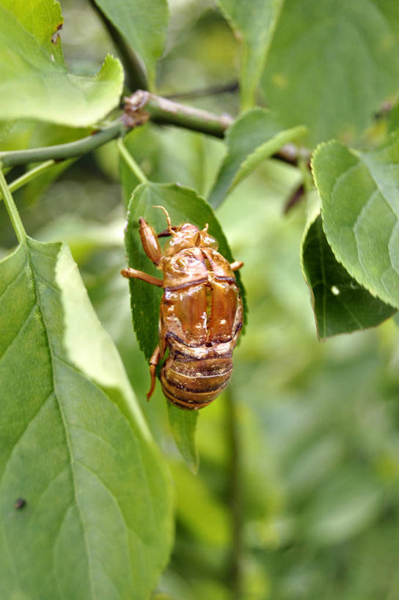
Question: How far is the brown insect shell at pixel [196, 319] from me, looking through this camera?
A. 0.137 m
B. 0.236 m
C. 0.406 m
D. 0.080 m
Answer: A

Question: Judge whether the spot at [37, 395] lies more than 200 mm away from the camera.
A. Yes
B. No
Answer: B

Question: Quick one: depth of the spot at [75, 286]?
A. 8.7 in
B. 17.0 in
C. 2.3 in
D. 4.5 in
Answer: D

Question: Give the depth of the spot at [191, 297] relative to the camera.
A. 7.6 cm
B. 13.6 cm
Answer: B

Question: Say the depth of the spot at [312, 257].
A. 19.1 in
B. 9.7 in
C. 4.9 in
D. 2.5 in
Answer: C

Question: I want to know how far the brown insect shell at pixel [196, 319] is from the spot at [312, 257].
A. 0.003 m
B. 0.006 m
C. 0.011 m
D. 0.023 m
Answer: D

